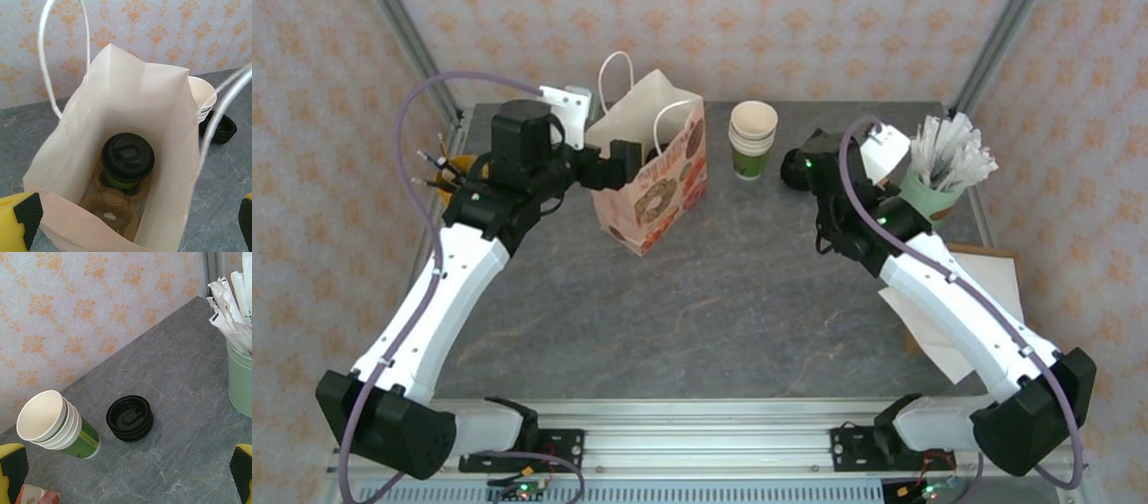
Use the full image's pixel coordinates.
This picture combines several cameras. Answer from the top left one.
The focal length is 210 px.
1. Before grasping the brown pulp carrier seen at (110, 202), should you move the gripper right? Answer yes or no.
no
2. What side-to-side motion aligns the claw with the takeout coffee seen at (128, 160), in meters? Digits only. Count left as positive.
0.019
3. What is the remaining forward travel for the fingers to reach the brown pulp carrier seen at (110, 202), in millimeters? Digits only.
192
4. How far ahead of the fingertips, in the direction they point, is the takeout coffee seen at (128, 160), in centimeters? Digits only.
19.7
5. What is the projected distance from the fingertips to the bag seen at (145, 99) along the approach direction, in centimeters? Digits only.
21.8
